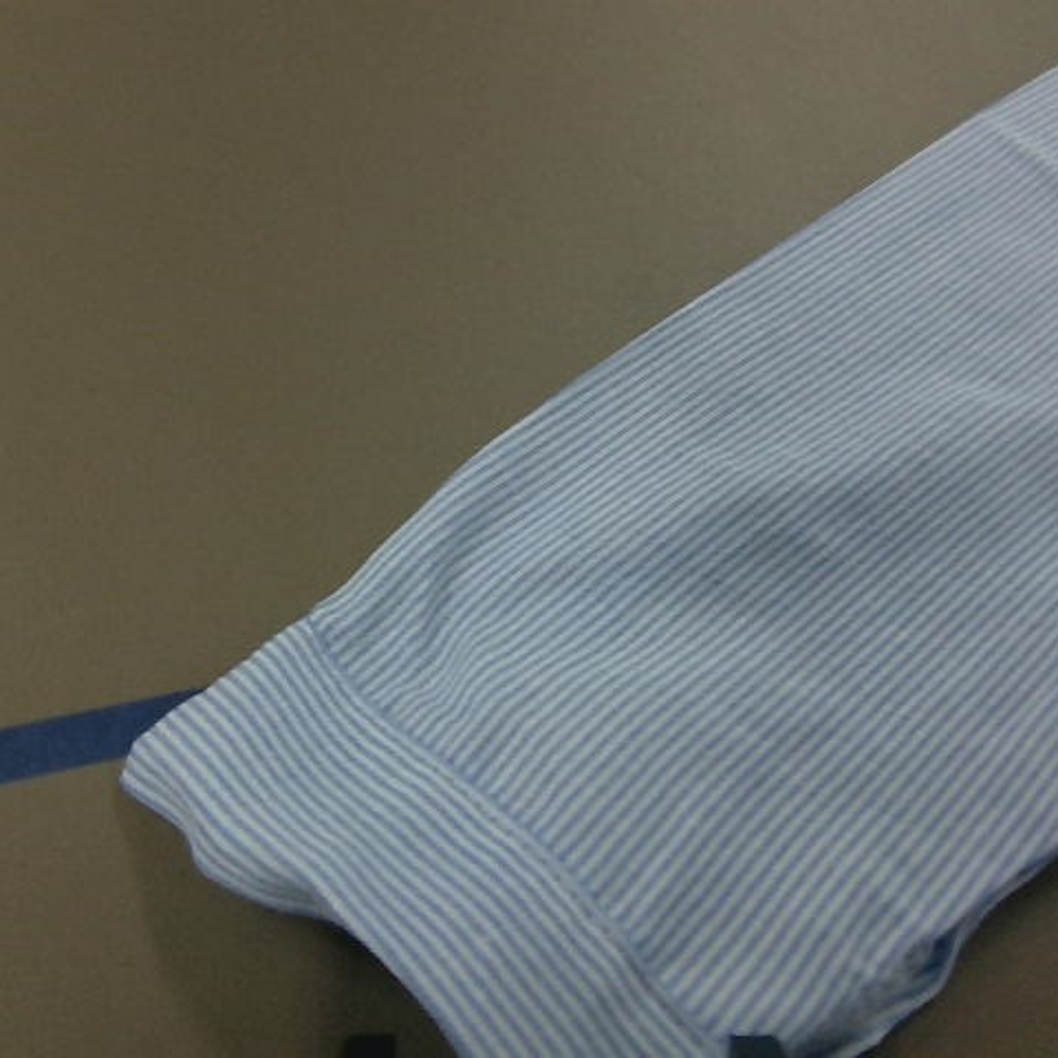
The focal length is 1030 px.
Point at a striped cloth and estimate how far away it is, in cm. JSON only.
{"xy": [668, 750], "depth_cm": 18.3}
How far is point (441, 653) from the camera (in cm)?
19.1
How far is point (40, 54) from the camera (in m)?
0.265
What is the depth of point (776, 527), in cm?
21.5
